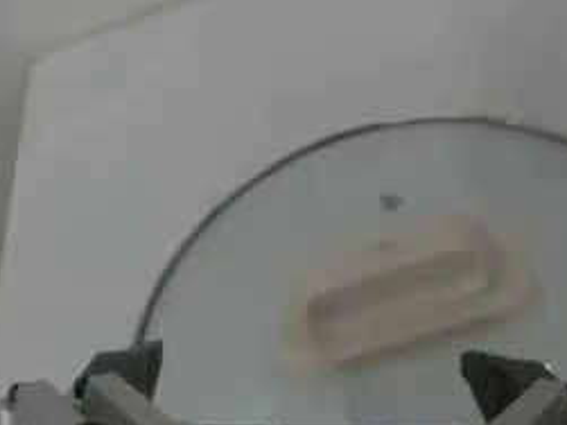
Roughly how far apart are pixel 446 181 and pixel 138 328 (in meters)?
0.180

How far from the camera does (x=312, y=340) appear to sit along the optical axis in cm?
33.1

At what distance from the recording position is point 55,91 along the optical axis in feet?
1.857

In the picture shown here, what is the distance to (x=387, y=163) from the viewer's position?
41.7cm

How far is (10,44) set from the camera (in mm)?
577

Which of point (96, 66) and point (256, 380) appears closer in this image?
point (256, 380)

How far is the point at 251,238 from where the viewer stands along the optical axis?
0.410 meters

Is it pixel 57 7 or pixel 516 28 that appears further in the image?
pixel 57 7

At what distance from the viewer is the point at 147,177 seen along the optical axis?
1.555 ft

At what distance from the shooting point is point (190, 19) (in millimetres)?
570

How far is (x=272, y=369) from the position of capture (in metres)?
0.355

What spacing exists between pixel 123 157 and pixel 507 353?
0.280m

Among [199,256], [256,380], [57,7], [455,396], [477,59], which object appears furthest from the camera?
[57,7]

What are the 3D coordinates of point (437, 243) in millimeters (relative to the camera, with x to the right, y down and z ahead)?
(62, 12, 303)

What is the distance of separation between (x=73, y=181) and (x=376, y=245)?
0.257m

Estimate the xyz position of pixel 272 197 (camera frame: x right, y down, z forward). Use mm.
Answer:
(-7, -9, 425)

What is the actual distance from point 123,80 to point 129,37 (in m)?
0.049

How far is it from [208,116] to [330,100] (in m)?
0.083

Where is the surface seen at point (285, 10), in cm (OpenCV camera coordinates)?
(0.1, -14.9, 54.6)

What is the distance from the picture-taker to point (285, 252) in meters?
0.397

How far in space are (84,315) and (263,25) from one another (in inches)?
9.82

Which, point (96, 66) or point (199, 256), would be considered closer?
point (199, 256)

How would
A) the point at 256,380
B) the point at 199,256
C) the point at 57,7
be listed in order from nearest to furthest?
the point at 256,380
the point at 199,256
the point at 57,7
